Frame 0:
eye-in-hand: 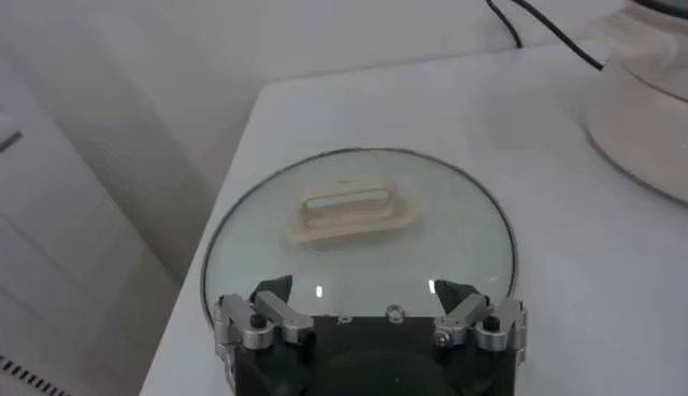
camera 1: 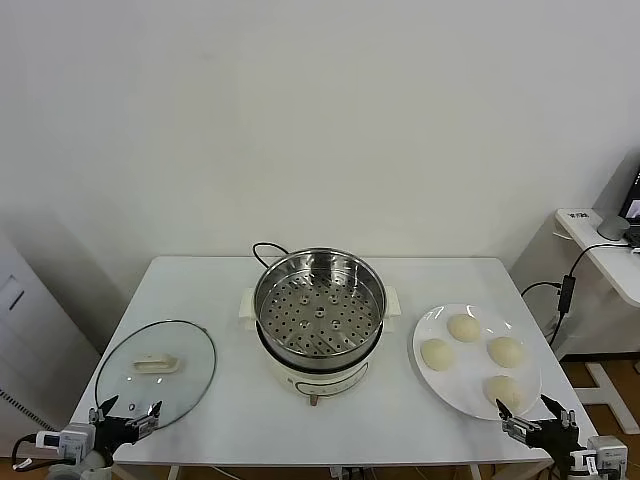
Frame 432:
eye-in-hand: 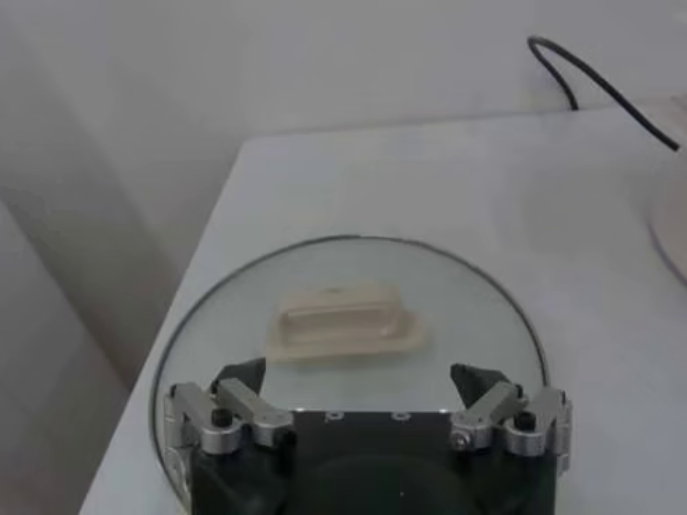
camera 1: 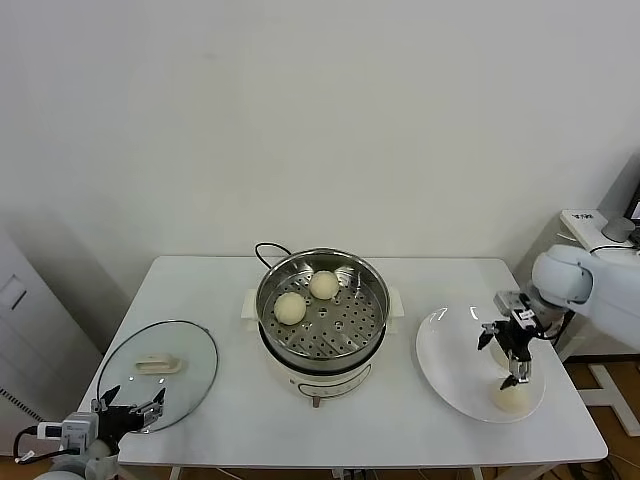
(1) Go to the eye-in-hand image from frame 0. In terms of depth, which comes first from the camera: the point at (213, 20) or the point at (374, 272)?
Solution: The point at (374, 272), I think.
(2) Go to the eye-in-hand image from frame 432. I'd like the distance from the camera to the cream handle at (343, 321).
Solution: That's 31.5 cm.
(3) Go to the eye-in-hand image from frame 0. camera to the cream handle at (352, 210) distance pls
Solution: The cream handle at (352, 210) sits about 30.4 cm away.
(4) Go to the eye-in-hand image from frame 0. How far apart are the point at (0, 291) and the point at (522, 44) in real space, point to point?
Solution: Roughly 84.8 cm.
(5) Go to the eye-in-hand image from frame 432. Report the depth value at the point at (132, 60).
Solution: Maybe 59.6 cm.
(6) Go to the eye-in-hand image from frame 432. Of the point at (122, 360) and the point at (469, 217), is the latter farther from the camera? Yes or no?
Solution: No.
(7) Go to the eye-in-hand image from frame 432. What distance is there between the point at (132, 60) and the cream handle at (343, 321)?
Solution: Roughly 49.7 cm in a straight line.
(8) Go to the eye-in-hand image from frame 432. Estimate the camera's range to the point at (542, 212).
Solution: The depth is 46.4 cm.
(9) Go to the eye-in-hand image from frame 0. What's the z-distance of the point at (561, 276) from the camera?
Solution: The point at (561, 276) sits about 27.6 cm away.
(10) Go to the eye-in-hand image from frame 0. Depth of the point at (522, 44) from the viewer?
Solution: Around 61.7 cm.
